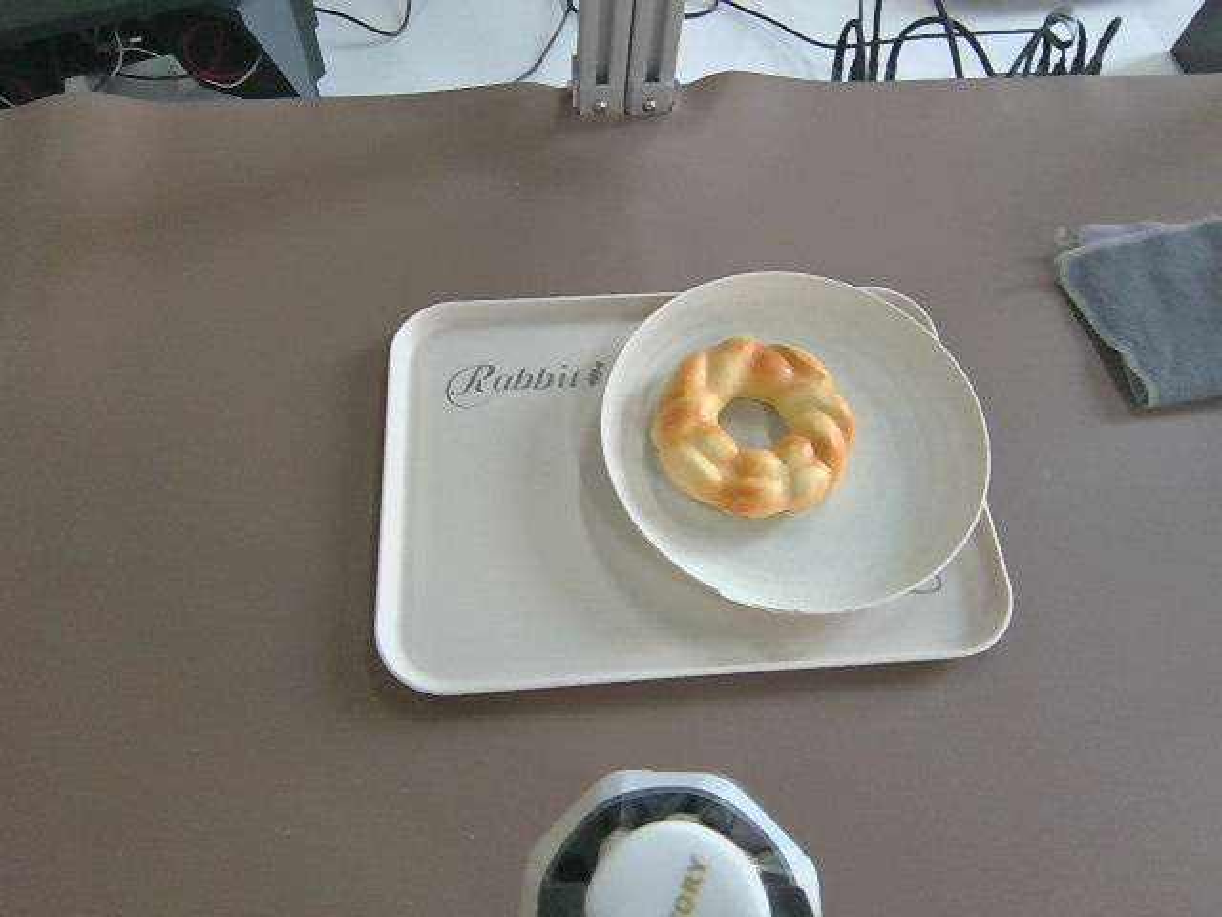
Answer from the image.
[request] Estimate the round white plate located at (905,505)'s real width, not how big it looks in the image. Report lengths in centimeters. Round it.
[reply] 20 centimeters
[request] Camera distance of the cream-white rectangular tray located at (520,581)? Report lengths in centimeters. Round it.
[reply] 44 centimeters
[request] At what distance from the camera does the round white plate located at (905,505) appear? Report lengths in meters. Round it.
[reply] 0.46 meters
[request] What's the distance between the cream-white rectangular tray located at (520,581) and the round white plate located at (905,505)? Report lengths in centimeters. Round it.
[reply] 20 centimeters
